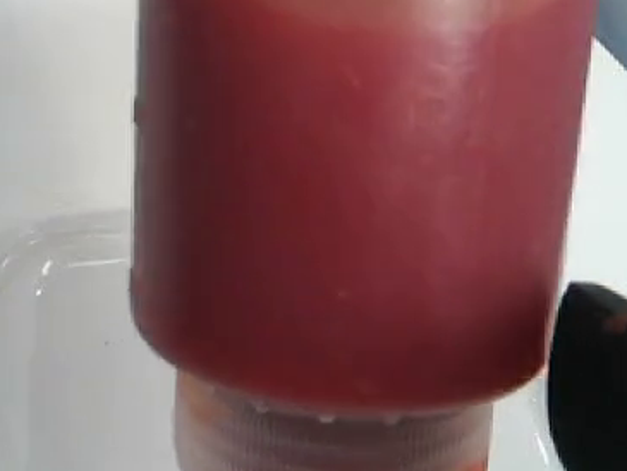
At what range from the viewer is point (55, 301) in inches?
11.39

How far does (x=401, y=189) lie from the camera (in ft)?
0.342

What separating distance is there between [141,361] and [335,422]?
0.590 ft

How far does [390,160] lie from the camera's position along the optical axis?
10.3cm

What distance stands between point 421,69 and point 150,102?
3.9 centimetres

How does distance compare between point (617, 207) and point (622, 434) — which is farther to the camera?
point (617, 207)

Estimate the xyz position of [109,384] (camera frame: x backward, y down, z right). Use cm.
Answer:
(-27.6, 4.8, -6.6)

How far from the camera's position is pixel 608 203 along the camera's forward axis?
1.182 ft

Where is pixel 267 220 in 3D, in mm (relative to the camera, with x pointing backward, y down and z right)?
(-106, -2, -6)

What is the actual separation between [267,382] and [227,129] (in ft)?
0.108

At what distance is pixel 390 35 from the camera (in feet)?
0.325

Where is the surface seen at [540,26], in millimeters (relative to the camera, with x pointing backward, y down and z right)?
(-105, -26, 28)

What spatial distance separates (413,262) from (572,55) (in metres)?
0.034

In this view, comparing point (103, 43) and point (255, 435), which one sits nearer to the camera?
point (255, 435)

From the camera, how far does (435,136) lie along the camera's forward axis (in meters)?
0.103

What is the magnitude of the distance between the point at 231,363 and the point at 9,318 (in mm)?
192

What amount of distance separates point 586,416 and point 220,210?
54 millimetres

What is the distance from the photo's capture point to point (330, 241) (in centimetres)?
10.6

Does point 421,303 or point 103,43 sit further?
point 103,43

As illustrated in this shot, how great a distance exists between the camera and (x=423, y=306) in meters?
0.109

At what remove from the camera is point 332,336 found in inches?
4.28
